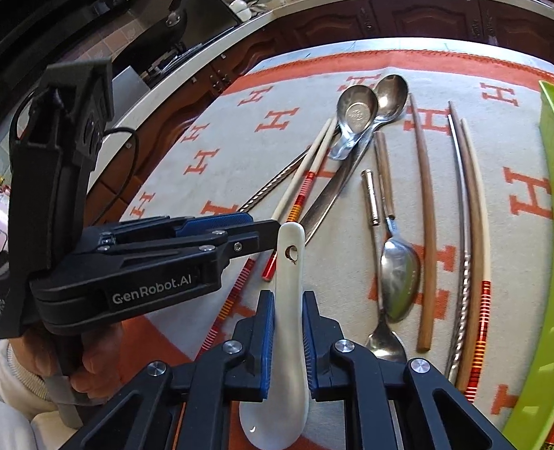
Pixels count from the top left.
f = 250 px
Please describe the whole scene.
A black gripper holds a pale utensil over a table covered with a patterned orange and white cloth. Spoons and chopsticks of different materials are spread out on the cloth. Wooden cabinets and a countertop can be seen in the background.
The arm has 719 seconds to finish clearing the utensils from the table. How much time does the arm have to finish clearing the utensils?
It has 719 seconds.
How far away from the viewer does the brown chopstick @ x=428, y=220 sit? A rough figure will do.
13 centimeters
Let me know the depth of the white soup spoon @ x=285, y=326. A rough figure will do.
10 centimeters
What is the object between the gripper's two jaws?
A white, flat-ended utensil with a hole in its handle
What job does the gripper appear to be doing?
It seems to be picking up and sorting utensils on a table.
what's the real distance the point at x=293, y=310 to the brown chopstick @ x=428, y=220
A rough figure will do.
10 centimeters
